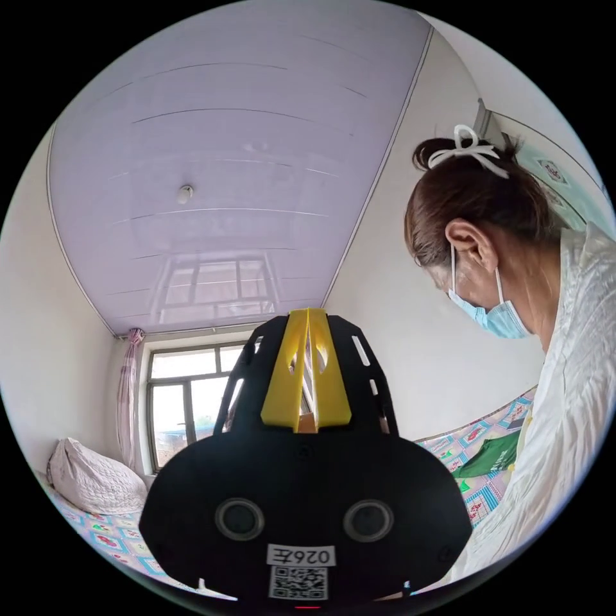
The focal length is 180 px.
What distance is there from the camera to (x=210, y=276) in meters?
2.28

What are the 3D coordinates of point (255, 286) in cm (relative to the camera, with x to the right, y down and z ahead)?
(-92.8, -43.7, 276.0)

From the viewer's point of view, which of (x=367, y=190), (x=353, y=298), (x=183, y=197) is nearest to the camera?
(x=183, y=197)

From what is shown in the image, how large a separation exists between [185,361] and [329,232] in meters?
3.40

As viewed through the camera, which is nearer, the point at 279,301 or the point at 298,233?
the point at 298,233

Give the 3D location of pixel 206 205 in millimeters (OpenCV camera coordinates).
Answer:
(-1146, -1160, 1521)

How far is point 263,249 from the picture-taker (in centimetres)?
227.5

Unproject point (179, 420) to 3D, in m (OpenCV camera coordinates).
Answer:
(-2.201, 1.754, 2.153)

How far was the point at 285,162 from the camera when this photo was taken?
1450mm

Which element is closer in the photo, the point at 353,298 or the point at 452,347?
the point at 452,347

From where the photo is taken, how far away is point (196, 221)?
161.4 cm

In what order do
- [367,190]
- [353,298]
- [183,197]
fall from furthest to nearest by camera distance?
[353,298]
[367,190]
[183,197]

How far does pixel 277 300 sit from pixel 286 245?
115.6 centimetres

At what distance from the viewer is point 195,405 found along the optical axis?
2.42m

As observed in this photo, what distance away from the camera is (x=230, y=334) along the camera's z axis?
10.649 feet

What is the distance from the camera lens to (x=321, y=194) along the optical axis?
189.7cm

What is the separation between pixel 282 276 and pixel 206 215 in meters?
1.47

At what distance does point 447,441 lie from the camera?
142.9 cm

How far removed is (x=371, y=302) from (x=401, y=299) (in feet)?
1.78

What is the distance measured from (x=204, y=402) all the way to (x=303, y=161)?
372.9 centimetres

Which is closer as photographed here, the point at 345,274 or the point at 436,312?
the point at 436,312

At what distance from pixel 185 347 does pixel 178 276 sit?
5.302 feet

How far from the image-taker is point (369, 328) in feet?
8.78
